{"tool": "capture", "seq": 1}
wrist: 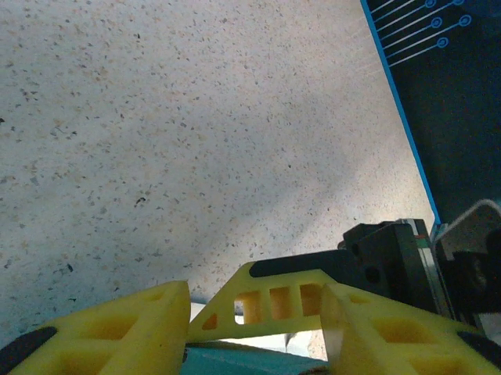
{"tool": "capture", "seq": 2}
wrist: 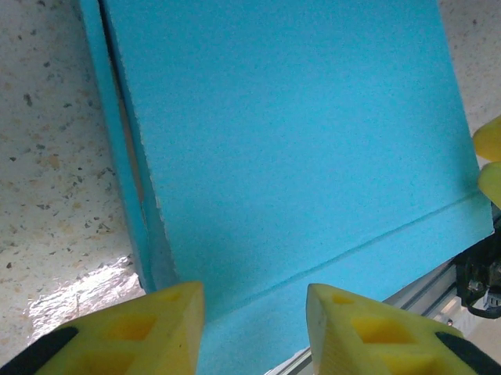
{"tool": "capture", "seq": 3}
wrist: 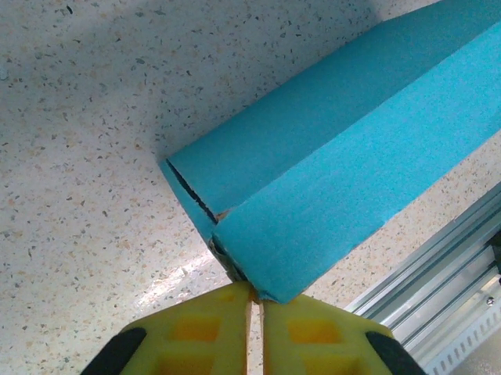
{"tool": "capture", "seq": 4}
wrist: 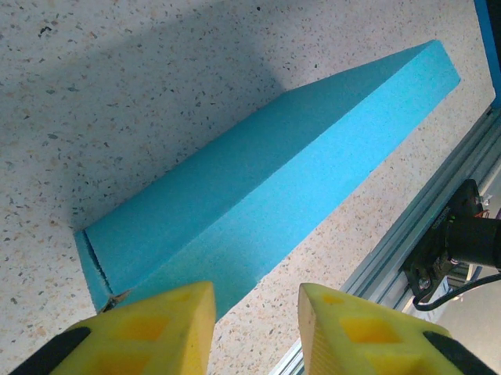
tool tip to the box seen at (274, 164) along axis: 4.0 cm
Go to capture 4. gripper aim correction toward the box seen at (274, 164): 0.7 cm right, then 2.8 cm up
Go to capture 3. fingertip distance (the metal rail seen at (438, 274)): 29.8 cm
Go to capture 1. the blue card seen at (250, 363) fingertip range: 1.9 cm
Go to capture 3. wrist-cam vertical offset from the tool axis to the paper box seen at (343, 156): 3.8 cm up
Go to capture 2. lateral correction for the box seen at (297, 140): right
